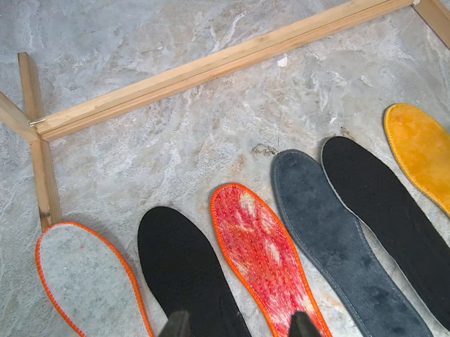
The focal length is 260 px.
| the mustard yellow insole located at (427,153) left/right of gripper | right |
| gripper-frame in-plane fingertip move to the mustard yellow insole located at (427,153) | right by 239 mm and down by 29 mm |
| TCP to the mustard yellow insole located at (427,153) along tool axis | 235 mm |
